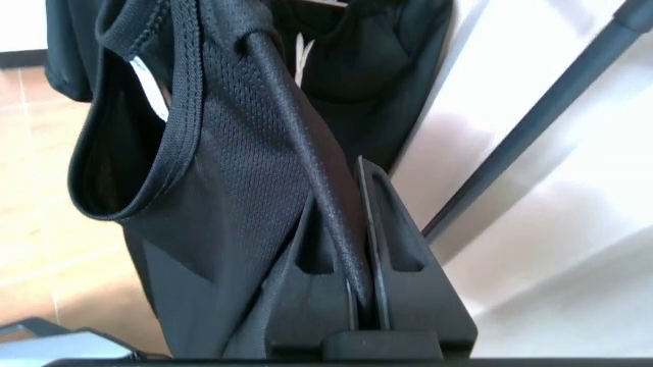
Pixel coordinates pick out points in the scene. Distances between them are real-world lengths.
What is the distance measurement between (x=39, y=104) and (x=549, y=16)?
5.906ft

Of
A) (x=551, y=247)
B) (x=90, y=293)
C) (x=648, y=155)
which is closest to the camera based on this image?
(x=648, y=155)

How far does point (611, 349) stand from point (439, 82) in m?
0.454

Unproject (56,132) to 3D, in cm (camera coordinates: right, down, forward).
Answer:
(-108.0, -20.8, 132.8)

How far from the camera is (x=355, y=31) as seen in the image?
20.71 inches

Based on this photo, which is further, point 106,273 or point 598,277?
point 106,273

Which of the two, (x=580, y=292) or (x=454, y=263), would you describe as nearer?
(x=580, y=292)

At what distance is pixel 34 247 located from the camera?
1.033m

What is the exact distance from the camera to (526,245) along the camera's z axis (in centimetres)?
49.5

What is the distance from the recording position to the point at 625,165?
1.168 ft

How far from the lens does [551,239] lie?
463 millimetres

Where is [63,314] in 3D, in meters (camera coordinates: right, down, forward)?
(-0.749, 0.381, 0.945)

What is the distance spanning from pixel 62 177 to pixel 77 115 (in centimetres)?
35.7

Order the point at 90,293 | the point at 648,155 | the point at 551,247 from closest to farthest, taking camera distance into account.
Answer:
the point at 648,155 < the point at 551,247 < the point at 90,293

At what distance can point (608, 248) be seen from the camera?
0.413 metres

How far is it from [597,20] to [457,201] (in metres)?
0.235

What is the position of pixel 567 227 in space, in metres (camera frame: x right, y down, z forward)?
(0.331, 0.060, 0.439)

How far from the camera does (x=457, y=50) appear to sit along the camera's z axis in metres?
0.503

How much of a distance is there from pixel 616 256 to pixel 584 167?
12.9cm

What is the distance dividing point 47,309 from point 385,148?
1.056 meters

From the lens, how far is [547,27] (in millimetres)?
378

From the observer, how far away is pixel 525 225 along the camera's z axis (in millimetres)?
478
